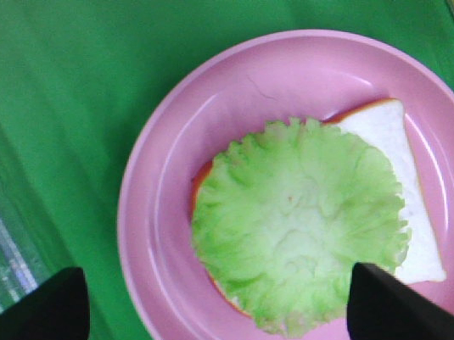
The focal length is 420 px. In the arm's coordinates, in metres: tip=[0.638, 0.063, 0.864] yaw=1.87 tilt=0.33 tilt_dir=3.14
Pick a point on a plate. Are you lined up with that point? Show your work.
Plate: at (317, 74)
Where the gripper would land: (192, 234)
Error right in the picture: about 0.071 m
Error up in the picture: about 0.092 m
Picture right, in the arm's axes = (cos(yaw), sin(yaw)) = (cos(1.87), sin(1.87)) = (-0.295, 0.956)
Picture up, in the arm's axes = (-sin(yaw), cos(yaw)) = (-0.956, -0.295)
Move = error right * picture right + error up * picture up = 0.071 * (-0.295, 0.956) + 0.092 * (-0.956, -0.295) = (-0.109, 0.041) m
Goal = tip + move = (0.638, 0.063) + (-0.109, 0.041) = (0.529, 0.104) m
Length of the move = sqrt((-0.109)^2 + 0.041^2) = 0.116 m
Lined up (within 0.02 m)? 0.116 >= 0.02, so no
